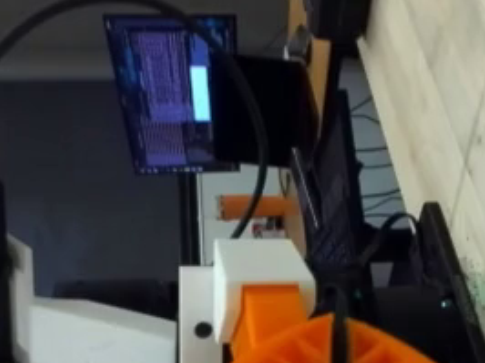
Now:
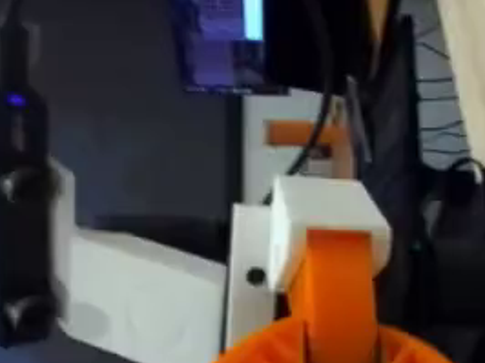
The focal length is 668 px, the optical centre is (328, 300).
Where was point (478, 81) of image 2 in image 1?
[406, 144]
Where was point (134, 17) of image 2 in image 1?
[85, 105]
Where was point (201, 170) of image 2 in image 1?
[157, 247]
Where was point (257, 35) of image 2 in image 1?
[206, 116]
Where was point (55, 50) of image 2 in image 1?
[9, 139]
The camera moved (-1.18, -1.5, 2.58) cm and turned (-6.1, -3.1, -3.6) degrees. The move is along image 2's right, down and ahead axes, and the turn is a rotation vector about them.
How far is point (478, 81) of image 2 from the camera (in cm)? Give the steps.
Match in image 1: (406, 144)
Lens distortion: small
With the camera's turn undone = (406, 144) rotated by (6.1, 3.1, 3.6) degrees = (458, 72)
Parallax in x = 458 - 478 = -20 px
Pixels from centre = 458 - 328 = 130 px
Depth = (focal length × move right - pixels from centre × move ahead) / parallax = (668 × (-1.18) - 130 × 2.58) / (-20) = (-788.24 - 335.4) / (-20) = -1123.64 / (-20) = 56.2 cm
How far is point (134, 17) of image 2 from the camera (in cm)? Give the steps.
Match in image 1: (85, 105)
Lens distortion: small
With the camera's turn undone = (85, 105) rotated by (6.1, 3.1, 3.6) degrees = (132, 15)
Parallax in x = 132 - 134 = -2 px, too small to triangulate
Depth by eye ≈ 169.2 cm
